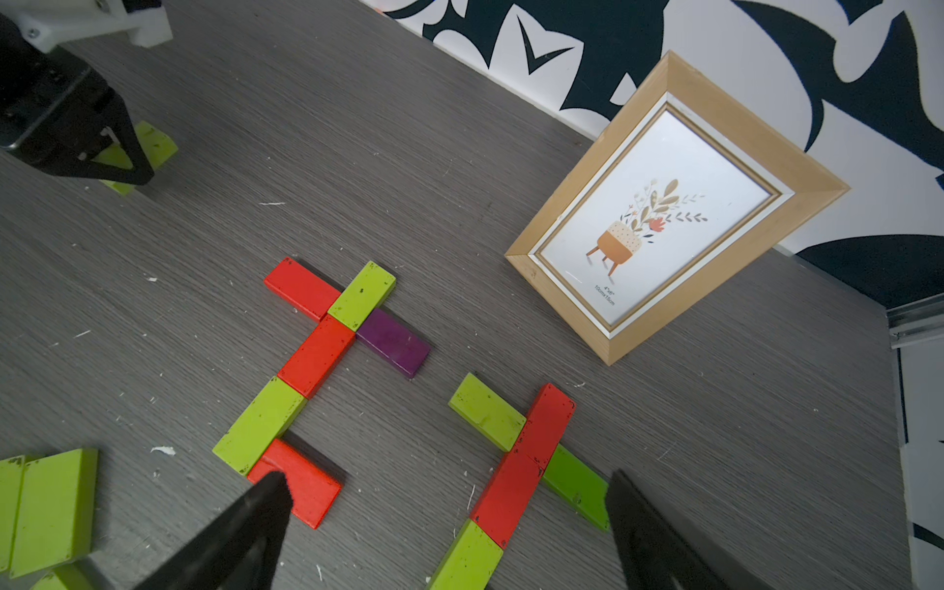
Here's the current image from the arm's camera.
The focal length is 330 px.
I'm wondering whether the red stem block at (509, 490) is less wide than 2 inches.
yes
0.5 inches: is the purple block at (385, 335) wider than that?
yes
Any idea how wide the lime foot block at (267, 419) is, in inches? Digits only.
1
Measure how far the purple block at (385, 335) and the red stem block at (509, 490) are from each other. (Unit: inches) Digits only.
6
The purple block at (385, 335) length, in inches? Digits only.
2
